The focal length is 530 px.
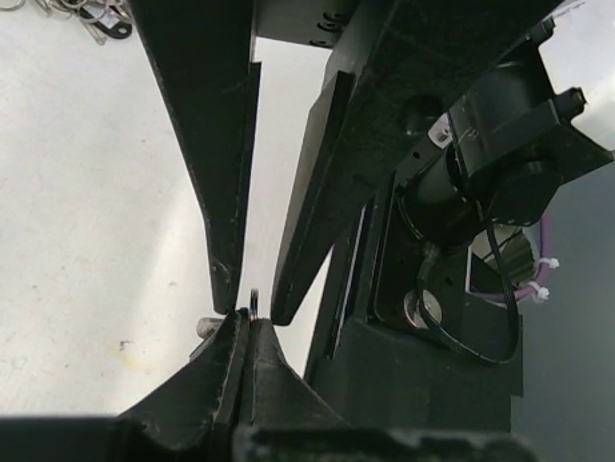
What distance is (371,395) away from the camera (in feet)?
1.081

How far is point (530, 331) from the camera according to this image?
16.00 inches

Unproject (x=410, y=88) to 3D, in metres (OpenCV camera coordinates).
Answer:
(0.017, -0.024, 0.092)

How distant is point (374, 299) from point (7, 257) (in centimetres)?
22.6

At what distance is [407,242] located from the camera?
0.381 m

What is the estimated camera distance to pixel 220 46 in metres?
0.086

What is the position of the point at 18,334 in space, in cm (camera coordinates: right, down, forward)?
(-15.3, 5.4, 26.2)

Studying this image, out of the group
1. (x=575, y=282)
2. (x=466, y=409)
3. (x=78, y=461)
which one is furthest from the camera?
(x=575, y=282)

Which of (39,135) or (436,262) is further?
(436,262)

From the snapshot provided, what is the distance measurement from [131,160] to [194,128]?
253mm

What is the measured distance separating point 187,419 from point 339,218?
0.061 m

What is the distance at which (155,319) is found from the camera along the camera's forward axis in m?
0.296

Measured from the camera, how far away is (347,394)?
12.79 inches

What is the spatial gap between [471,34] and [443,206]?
284 mm

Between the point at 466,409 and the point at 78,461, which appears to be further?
the point at 466,409

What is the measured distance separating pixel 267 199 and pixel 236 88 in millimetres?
270

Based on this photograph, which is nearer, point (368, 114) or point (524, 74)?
point (368, 114)

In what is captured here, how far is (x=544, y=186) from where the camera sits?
0.949 ft

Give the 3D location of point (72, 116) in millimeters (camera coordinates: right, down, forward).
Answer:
(-152, -74, 333)

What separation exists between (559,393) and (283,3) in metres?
0.375

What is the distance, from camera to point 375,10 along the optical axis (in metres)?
0.087

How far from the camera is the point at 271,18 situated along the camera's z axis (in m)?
0.124

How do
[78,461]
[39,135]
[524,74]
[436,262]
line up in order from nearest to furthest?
[78,461]
[524,74]
[39,135]
[436,262]
